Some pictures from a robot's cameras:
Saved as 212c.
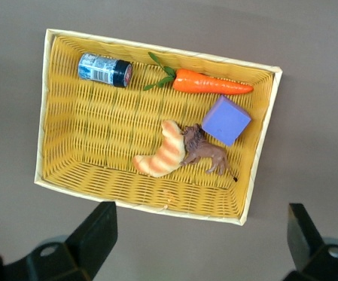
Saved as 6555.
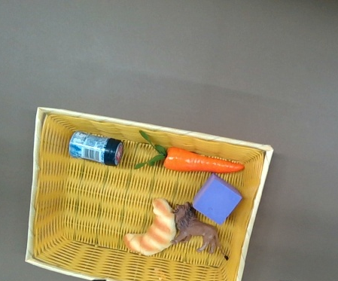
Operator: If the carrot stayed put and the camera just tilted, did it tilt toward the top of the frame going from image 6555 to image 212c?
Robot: no
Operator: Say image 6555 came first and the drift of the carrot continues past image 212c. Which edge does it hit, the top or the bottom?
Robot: the top
